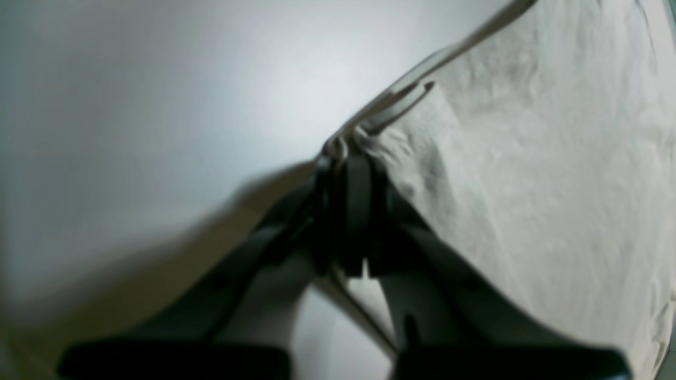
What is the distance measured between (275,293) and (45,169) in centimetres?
8.3

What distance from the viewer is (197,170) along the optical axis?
106 millimetres

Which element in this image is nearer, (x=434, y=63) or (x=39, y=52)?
(x=39, y=52)

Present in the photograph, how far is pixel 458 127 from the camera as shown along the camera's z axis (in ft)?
0.489

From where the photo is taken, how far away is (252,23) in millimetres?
107

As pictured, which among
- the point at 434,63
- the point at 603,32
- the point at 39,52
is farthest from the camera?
the point at 603,32

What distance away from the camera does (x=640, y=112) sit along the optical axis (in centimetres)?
25.2

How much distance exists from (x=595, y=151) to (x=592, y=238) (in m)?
0.074

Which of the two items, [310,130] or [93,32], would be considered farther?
[310,130]

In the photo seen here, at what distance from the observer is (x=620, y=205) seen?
256mm

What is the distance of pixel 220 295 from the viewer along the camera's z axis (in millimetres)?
60

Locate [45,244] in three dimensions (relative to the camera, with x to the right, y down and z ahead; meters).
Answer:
(-0.097, 0.017, 0.092)

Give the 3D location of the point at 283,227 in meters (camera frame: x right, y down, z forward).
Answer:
(-0.017, 0.010, 0.079)

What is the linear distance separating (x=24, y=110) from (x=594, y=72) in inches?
12.76

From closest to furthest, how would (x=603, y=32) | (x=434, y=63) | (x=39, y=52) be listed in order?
(x=39, y=52) < (x=434, y=63) < (x=603, y=32)

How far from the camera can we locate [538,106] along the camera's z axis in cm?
19.1

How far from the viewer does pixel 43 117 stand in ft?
0.280

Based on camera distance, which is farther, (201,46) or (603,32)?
(603,32)

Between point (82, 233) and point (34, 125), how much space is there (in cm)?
3.6

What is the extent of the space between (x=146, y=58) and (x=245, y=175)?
0.165 feet

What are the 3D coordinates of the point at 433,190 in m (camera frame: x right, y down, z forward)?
(0.045, -0.001, 0.144)

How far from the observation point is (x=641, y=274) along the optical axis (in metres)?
0.290
